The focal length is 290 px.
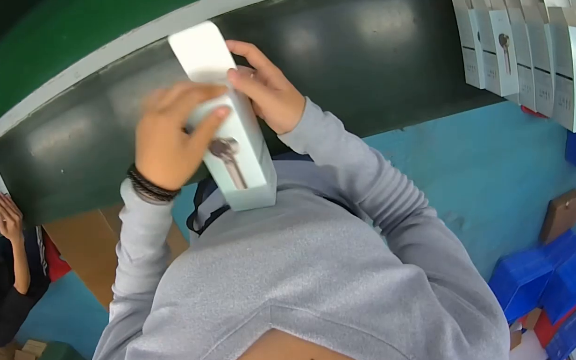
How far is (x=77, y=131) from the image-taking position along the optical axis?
1.690 feet

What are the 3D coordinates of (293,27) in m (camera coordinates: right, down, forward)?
(0.021, -0.277, 0.476)

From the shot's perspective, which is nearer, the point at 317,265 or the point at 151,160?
the point at 317,265

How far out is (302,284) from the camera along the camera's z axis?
205mm

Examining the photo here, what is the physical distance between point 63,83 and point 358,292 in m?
0.652

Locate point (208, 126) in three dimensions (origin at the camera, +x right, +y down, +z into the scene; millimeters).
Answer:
(-77, -53, 271)

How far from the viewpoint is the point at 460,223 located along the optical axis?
160.7 cm

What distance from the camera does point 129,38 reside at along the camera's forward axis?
0.437 meters

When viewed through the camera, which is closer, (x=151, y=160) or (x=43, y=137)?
(x=151, y=160)

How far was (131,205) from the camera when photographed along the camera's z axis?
257 mm

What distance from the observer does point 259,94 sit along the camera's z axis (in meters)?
0.277

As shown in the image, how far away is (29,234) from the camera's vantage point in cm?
84.8

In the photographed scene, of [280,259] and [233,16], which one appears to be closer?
[280,259]

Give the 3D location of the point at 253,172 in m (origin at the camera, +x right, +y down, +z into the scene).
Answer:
(-0.040, -0.008, 0.336)

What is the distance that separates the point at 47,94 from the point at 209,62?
1.553 ft

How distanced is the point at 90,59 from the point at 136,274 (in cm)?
44.4

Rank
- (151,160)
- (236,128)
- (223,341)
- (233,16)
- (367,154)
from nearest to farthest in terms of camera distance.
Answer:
(223,341)
(151,160)
(236,128)
(367,154)
(233,16)

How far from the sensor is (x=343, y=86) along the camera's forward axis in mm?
521

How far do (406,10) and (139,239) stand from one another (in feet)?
1.953

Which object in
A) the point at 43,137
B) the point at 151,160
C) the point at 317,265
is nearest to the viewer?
the point at 317,265

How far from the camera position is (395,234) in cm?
35.0

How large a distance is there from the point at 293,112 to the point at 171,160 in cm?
13.1

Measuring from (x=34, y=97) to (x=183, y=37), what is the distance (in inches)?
19.69
